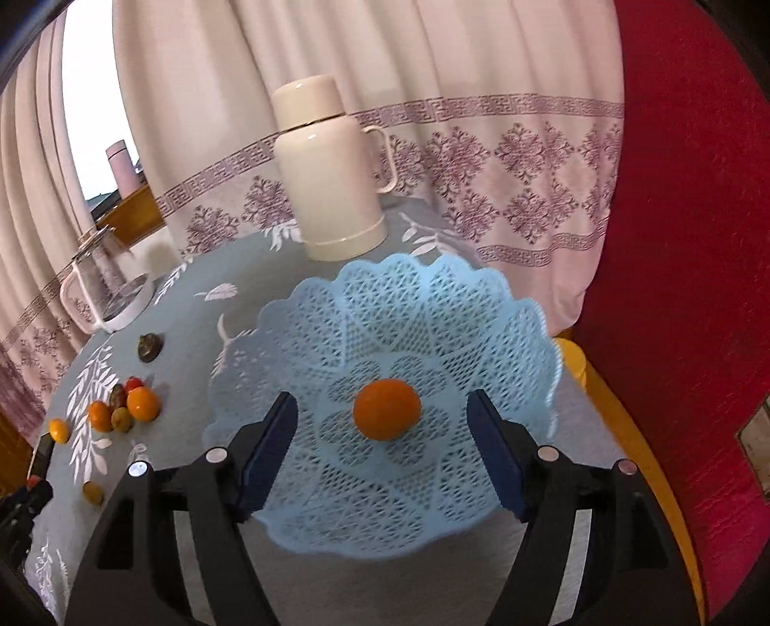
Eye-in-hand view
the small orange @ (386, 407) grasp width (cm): 3.9
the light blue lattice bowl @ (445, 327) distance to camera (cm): 22.5
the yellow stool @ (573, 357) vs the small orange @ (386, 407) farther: yellow stool
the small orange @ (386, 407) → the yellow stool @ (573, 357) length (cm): 94.5
